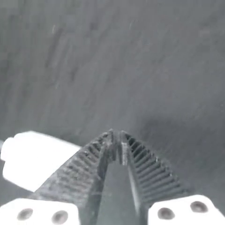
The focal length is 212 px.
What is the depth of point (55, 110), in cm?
14.7
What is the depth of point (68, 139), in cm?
14.7
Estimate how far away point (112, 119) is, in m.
0.15
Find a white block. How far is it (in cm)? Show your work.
Position in the image: (36, 157)
Opposite edges: (17, 185), (35, 132)
Size in pixels = √((35 − 17)² + (185 − 132)²) = 56 px
Actual size ≈ 4.0 cm
Depth = focal length × actual size ÷ size in pixels = 212 × 4.0 ÷ 56 = 15.1 cm
